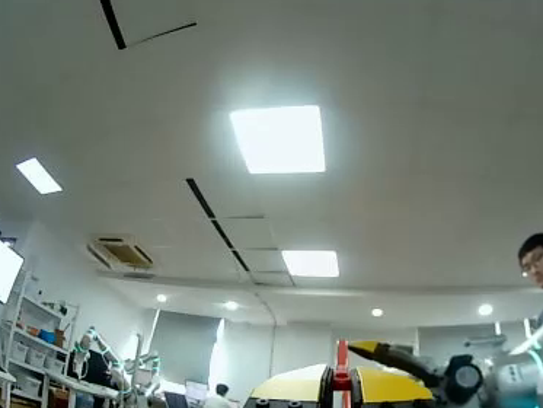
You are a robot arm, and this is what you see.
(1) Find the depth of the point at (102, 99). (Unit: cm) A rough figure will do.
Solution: approx. 201 centimeters
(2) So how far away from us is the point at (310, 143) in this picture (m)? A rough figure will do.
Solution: approx. 2.04 meters
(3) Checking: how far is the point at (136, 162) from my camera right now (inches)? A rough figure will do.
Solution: approx. 100 inches
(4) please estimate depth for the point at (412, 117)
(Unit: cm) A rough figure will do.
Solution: approx. 172 centimeters
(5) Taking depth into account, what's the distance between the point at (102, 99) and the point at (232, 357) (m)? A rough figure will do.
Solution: approx. 4.81 meters
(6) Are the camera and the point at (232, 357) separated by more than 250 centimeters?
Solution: yes
